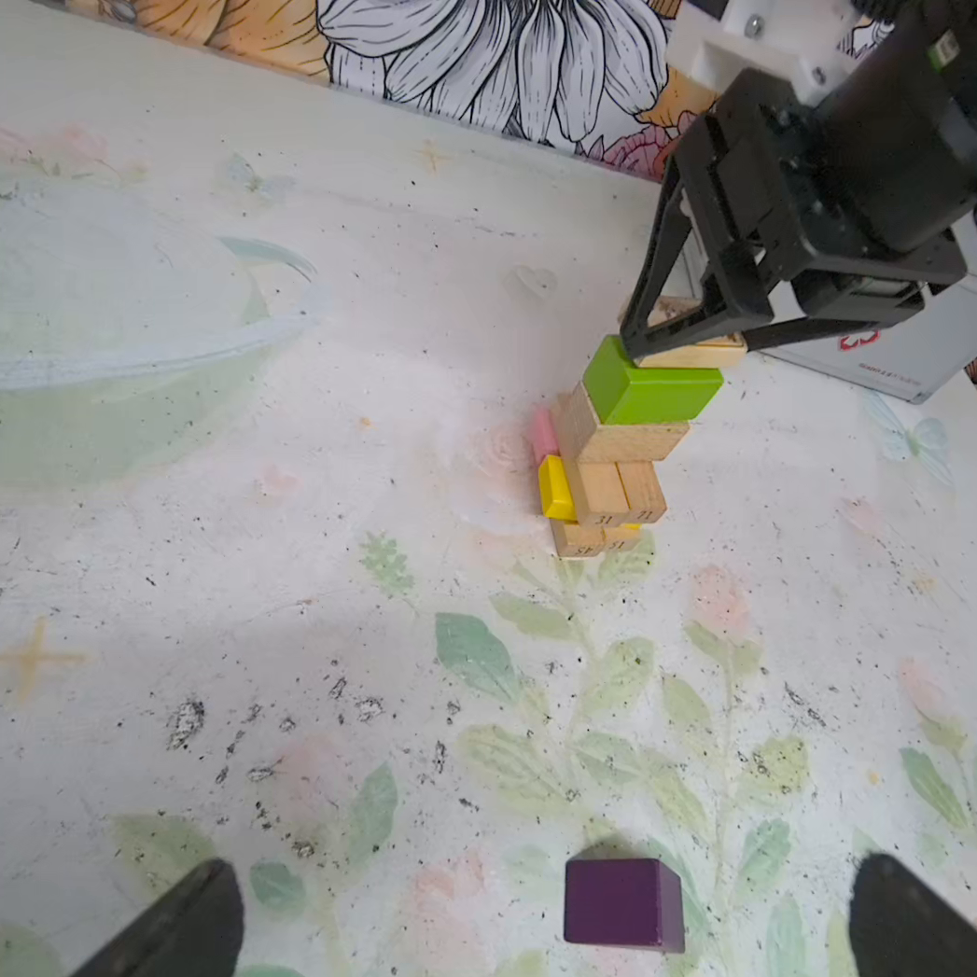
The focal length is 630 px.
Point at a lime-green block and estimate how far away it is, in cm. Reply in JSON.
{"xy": [632, 394], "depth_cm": 29.8}
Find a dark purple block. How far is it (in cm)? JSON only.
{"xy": [625, 907], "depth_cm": 25.8}
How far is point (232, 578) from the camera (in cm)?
28.2
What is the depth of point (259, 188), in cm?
40.7
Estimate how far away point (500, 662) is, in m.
0.312
